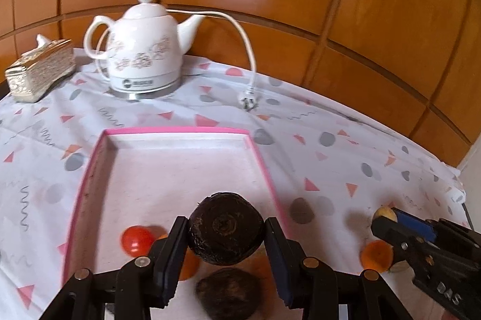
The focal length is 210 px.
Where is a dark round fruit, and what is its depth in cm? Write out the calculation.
Pixel: (226, 229)
Opposite edges: (197, 205), (251, 255)
Size in pixels = √((251 - 197)² + (255 - 205)²) = 74 px
True size ≈ 4.0 cm
Distance = focal length × true size / size in pixels = 210 × 4.0 / 74 = 11.4 cm
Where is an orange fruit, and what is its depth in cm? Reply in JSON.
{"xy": [190, 266], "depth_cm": 14.3}
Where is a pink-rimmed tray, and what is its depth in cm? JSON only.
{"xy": [173, 132], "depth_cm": 24.9}
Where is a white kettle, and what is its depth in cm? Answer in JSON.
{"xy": [144, 45], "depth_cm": 27.8}
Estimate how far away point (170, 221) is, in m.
0.190
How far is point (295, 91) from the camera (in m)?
0.422
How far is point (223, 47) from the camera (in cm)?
42.2
